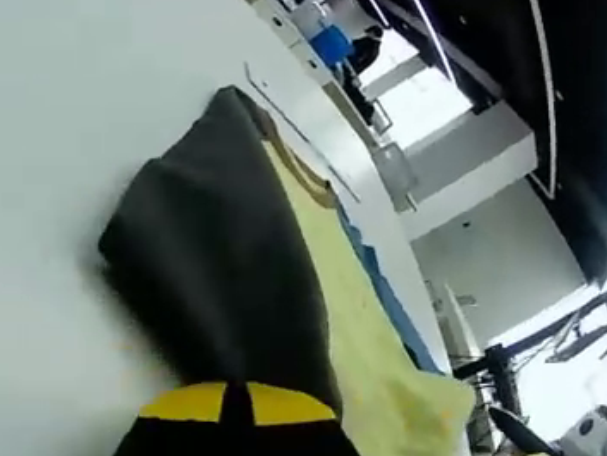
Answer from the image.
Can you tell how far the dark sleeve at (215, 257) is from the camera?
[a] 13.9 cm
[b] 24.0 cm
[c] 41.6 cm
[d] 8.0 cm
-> [a] 13.9 cm
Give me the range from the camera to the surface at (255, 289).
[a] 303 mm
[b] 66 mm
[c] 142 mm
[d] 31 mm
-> [c] 142 mm
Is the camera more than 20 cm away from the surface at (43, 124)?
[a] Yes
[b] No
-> [b] No
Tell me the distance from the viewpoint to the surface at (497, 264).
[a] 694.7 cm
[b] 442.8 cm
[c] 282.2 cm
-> [b] 442.8 cm
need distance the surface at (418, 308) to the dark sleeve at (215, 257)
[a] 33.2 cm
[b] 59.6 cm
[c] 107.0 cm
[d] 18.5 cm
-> [b] 59.6 cm
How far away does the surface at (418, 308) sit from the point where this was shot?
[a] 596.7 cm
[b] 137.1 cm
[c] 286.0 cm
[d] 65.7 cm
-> [d] 65.7 cm
